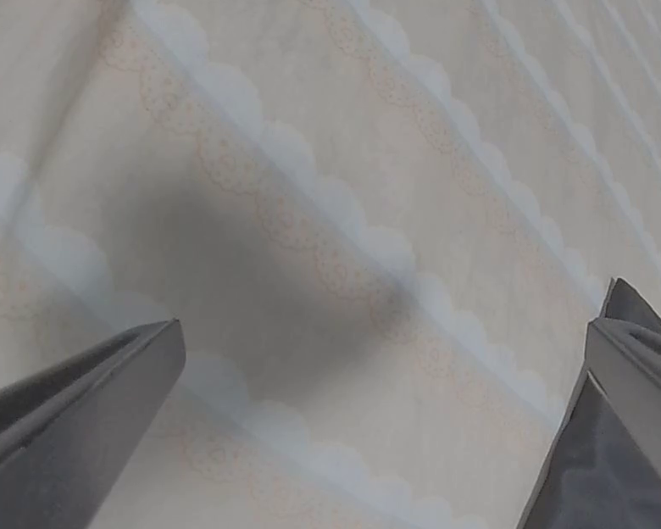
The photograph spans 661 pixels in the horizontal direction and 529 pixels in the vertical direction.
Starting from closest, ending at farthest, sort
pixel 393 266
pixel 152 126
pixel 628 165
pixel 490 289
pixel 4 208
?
pixel 4 208 → pixel 152 126 → pixel 393 266 → pixel 490 289 → pixel 628 165

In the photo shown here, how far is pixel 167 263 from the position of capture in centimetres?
13.9

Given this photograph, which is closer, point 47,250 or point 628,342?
point 628,342

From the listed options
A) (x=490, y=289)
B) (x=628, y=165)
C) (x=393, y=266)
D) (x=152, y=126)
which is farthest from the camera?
(x=628, y=165)

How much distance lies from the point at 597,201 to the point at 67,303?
0.283m

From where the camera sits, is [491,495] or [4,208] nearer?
[4,208]

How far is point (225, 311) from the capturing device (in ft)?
0.486

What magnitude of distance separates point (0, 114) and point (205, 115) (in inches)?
2.55

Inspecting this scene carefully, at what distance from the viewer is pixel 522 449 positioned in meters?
0.218

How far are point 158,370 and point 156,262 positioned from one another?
0.043 m

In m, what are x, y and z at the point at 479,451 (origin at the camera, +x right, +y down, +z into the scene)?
(0.066, 0.091, 0.203)

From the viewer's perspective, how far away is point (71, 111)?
12.1 centimetres

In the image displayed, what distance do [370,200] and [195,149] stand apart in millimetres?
70

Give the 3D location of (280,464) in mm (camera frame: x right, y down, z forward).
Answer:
(-18, 71, 158)

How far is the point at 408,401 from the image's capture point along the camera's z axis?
18.3cm

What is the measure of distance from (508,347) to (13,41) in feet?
0.772

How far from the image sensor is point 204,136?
5.56 inches

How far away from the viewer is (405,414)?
182 mm

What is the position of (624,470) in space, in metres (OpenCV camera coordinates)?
(0.173, 0.140, 0.241)

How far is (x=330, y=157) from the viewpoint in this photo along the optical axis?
16.4 centimetres

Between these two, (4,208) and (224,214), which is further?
(224,214)

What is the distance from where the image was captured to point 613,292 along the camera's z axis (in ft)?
0.840

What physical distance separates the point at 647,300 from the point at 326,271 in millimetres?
268
